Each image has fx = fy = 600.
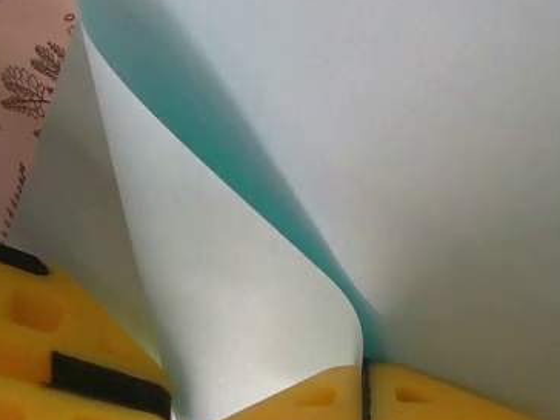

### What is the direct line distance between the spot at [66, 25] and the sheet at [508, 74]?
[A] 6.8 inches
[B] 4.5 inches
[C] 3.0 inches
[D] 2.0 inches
[C] 3.0 inches

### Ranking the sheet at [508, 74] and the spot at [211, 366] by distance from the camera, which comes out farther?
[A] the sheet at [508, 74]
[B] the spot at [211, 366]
[B] the spot at [211, 366]

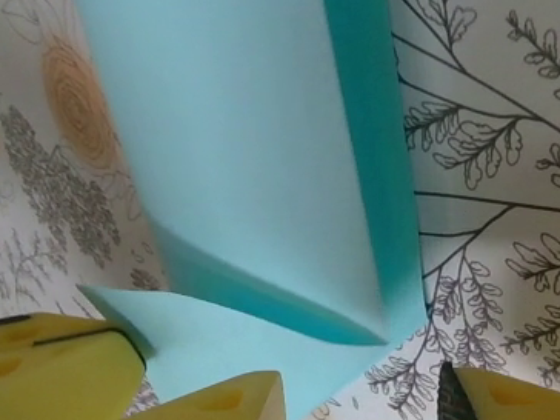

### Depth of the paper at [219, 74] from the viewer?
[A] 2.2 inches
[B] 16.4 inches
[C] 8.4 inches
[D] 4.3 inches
[D] 4.3 inches

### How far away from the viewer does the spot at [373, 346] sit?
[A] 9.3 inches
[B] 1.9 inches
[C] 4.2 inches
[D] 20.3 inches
[C] 4.2 inches

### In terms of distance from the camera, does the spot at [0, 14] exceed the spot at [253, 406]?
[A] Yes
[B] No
[A] Yes

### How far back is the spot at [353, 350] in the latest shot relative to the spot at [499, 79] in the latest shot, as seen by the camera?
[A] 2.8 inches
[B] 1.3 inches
[B] 1.3 inches

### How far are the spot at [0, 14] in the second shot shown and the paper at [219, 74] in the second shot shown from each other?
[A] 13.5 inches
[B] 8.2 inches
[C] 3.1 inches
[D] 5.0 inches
[D] 5.0 inches

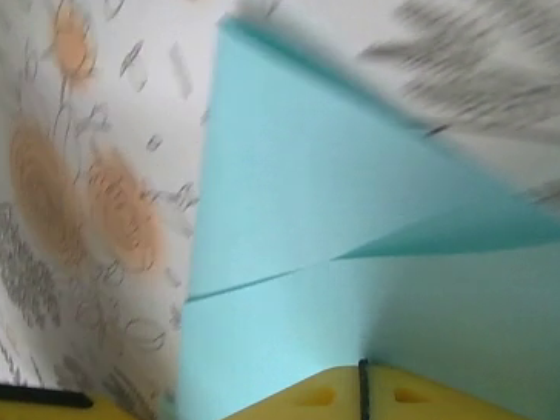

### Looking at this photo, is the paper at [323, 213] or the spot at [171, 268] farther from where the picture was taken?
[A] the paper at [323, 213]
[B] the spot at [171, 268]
[B] the spot at [171, 268]

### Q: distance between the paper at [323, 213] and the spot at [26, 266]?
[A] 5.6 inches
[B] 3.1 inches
[A] 5.6 inches

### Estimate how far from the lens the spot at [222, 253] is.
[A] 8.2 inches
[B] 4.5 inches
[B] 4.5 inches

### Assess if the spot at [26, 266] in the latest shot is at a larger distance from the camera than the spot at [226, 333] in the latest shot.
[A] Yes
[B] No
[A] Yes

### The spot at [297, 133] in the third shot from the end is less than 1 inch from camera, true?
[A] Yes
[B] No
[B] No

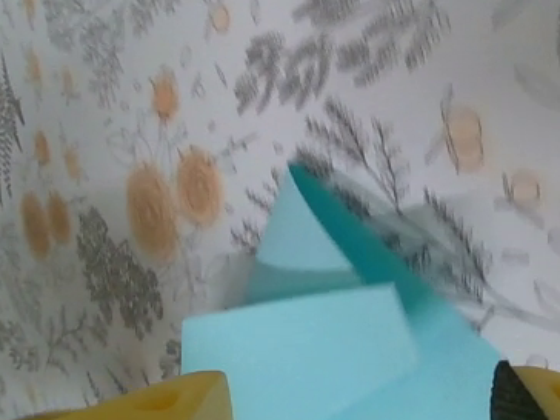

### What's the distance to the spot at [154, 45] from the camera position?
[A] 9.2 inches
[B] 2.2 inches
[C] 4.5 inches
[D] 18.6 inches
[A] 9.2 inches

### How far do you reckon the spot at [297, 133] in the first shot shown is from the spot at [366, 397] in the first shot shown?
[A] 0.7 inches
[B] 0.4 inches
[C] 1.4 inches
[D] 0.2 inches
[C] 1.4 inches

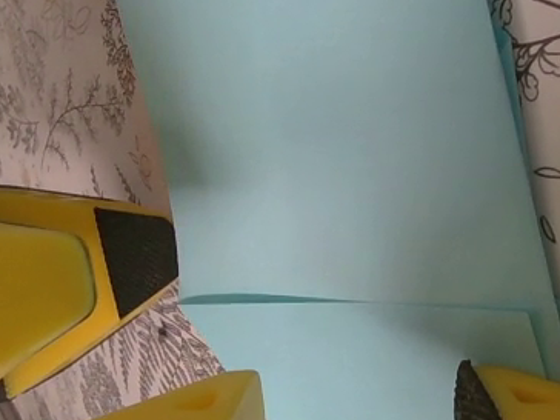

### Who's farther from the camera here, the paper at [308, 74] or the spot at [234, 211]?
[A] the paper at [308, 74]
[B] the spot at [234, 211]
[B] the spot at [234, 211]

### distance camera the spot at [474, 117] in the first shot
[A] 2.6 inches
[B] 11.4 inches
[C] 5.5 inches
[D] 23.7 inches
[A] 2.6 inches

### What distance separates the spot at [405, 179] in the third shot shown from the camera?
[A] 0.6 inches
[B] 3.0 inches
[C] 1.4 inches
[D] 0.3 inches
[B] 3.0 inches

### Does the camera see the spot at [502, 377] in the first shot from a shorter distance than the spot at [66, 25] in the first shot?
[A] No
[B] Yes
[B] Yes

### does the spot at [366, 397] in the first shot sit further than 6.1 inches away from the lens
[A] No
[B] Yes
[A] No

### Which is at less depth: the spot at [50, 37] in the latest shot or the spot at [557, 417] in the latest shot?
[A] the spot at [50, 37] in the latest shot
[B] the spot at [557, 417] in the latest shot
[B] the spot at [557, 417] in the latest shot

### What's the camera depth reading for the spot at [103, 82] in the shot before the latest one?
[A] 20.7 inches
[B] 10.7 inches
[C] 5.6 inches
[B] 10.7 inches

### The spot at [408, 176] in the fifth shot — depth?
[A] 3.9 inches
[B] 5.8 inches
[A] 3.9 inches

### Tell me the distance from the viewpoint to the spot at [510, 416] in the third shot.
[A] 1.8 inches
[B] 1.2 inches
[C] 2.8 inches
[C] 2.8 inches

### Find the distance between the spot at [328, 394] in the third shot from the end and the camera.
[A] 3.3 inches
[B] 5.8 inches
[A] 3.3 inches

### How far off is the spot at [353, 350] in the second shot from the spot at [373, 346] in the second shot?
0.2 inches

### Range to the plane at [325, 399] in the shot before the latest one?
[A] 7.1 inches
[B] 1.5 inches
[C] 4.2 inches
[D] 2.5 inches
[A] 7.1 inches

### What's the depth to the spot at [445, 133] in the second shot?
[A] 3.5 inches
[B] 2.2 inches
[A] 3.5 inches

